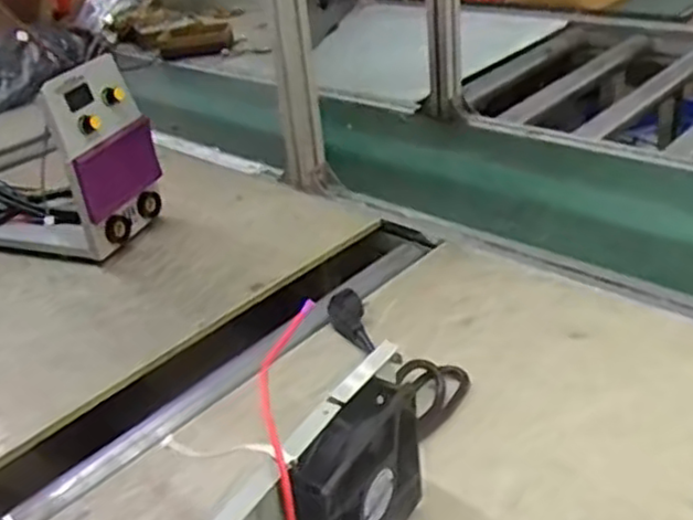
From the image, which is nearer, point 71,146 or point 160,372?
point 160,372

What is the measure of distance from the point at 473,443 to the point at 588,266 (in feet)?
1.09

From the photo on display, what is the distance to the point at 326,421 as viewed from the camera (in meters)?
0.51

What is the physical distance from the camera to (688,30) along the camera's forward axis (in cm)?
167.7

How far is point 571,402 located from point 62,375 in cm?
51.8

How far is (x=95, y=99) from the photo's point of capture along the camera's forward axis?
37.19 inches

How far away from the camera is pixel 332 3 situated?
1909 millimetres

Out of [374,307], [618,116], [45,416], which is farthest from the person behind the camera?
[618,116]

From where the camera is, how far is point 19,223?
1.08 m

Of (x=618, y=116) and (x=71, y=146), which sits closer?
(x=71, y=146)

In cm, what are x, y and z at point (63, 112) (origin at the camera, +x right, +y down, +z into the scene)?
(-33.6, -17.5, 89.7)

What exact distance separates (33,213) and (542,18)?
4.324 ft

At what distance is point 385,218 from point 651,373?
17.52 inches

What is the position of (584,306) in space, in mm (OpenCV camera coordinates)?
(260, 51, 846)

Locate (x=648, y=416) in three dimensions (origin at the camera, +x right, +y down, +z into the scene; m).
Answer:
(0.270, 0.140, 0.692)

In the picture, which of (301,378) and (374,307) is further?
(374,307)

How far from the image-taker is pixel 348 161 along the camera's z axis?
49.00 inches

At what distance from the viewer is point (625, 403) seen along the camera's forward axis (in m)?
0.71

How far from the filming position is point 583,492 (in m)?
0.62

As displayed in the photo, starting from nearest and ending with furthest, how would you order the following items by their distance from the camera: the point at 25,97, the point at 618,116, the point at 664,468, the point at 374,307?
the point at 664,468 < the point at 374,307 < the point at 618,116 < the point at 25,97

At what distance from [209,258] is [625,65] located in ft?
3.73

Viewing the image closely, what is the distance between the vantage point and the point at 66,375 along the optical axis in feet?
2.63

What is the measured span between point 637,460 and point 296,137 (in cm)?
65.1
